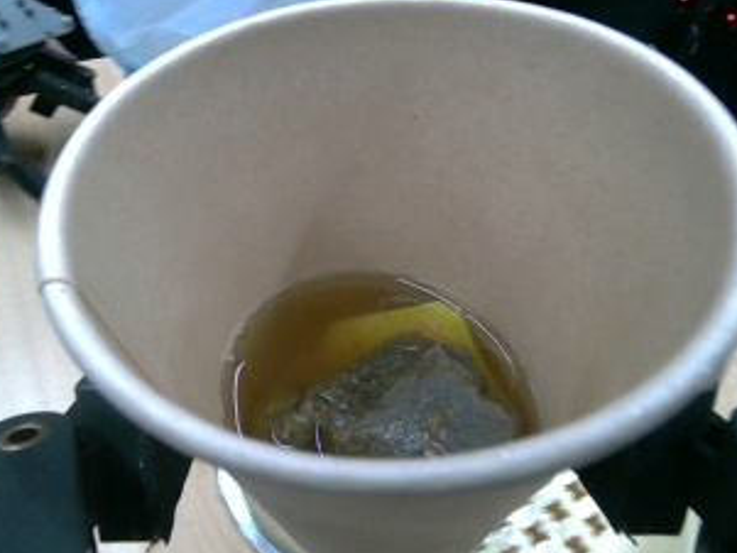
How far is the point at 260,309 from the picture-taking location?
13.1 cm

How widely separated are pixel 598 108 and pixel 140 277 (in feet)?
0.243

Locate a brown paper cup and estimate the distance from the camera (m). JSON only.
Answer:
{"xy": [395, 258], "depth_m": 0.139}

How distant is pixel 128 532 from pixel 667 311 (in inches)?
3.03

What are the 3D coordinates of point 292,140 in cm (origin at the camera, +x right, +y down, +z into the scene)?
(-1.5, -2.6, 10.1)

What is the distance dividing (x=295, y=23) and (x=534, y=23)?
3.8 centimetres

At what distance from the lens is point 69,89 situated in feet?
1.283

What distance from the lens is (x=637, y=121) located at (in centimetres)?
7.8

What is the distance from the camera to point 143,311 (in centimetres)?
7.9

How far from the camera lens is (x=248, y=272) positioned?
0.389 ft

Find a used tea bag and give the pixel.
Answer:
(395, 397)

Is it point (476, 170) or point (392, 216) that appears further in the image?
point (392, 216)

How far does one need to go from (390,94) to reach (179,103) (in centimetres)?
3.8

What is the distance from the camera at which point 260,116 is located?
9.4 cm

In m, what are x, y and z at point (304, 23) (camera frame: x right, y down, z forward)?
(-0.011, -0.043, 0.089)

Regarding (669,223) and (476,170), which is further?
(476,170)

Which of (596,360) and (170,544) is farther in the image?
(170,544)

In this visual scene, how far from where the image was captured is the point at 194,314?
97mm

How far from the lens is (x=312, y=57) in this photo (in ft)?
0.303
